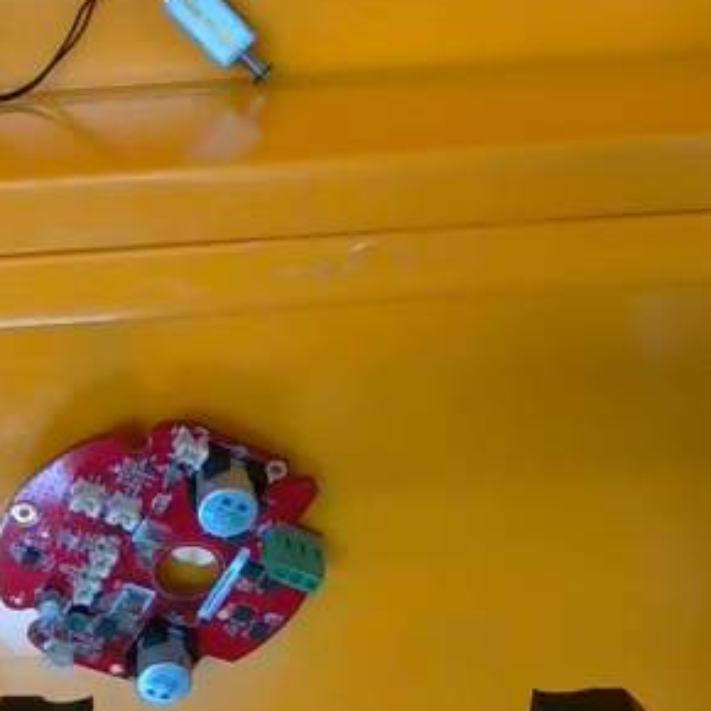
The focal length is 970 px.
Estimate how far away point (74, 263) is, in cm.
18.5
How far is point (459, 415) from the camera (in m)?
0.27
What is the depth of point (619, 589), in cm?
29.3
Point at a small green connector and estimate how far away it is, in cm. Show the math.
Location: (288, 555)
Edge pixels: (263, 558), (322, 558)
Apparent size = 322 - 263 = 59 px
Physical size: about 1.7 cm
Distance = focal length * physical size / apparent size = 970 * 1.7 / 59 = 27.9 cm
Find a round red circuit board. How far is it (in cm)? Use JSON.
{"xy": [194, 538], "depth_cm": 27.0}
